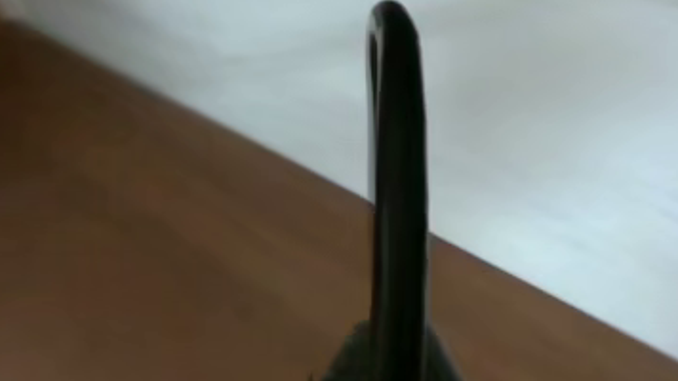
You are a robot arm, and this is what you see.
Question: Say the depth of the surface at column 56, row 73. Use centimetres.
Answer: 94.2

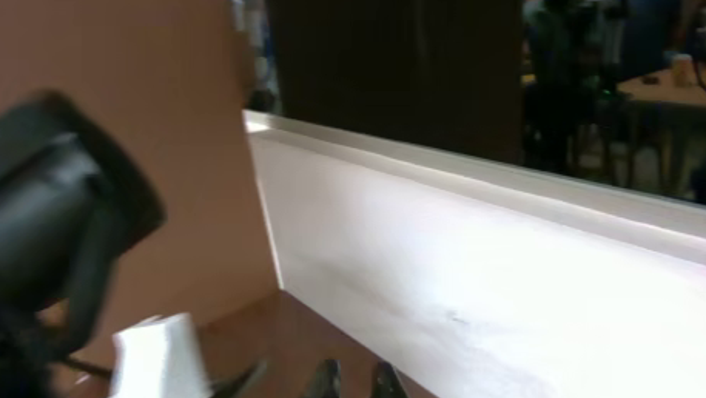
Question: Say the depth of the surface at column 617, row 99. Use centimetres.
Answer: 252.2

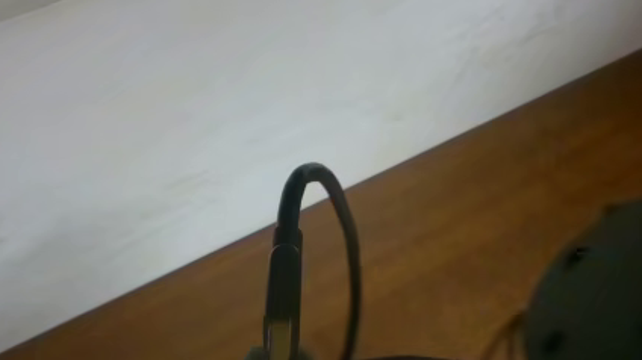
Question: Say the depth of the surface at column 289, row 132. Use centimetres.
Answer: 52.7

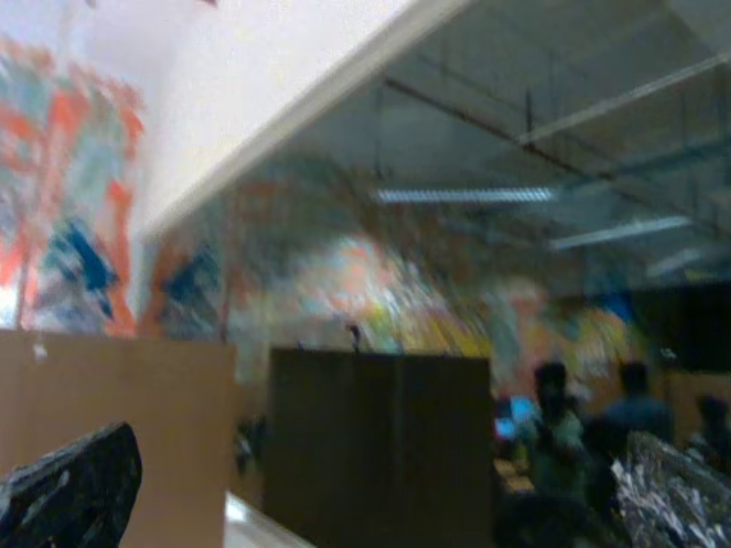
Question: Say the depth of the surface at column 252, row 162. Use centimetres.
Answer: 149.8

